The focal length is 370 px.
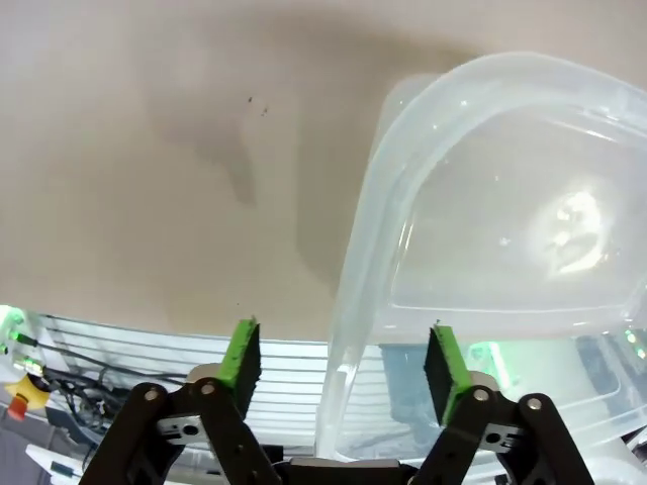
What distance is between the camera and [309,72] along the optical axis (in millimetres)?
144

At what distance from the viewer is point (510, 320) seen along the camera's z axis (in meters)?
0.240

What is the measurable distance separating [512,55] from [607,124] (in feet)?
0.254

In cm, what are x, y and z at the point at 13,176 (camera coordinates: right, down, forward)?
(-18.4, -4.2, 15.8)

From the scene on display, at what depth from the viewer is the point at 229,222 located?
0.186m

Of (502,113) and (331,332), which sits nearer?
(502,113)

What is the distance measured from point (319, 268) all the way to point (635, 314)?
1.027 feet

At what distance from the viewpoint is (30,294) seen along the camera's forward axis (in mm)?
212

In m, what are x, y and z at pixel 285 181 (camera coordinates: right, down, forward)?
(-0.018, -0.032, 0.174)

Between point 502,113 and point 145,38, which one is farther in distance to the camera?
point 502,113

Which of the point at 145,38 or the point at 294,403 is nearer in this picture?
the point at 145,38

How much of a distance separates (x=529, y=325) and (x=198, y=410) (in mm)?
246

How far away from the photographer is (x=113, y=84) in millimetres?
139

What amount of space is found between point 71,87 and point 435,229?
204 millimetres

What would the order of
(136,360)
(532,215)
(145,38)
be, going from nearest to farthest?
1. (145,38)
2. (532,215)
3. (136,360)

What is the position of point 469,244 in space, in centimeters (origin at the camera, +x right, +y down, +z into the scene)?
(8.4, -0.2, 20.1)

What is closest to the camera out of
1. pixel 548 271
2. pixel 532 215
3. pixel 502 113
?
pixel 502 113

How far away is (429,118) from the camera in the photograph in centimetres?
15.8

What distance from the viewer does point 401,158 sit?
0.169 m

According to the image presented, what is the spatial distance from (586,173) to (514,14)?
0.104 metres

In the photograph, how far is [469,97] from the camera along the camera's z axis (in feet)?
0.493

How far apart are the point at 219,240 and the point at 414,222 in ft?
0.344

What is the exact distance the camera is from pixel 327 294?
0.219 metres
